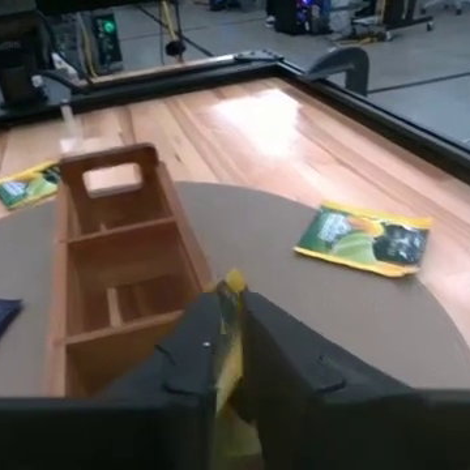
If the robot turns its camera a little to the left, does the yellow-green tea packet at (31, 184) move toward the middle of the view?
Yes
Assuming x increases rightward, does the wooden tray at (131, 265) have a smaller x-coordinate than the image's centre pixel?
Yes
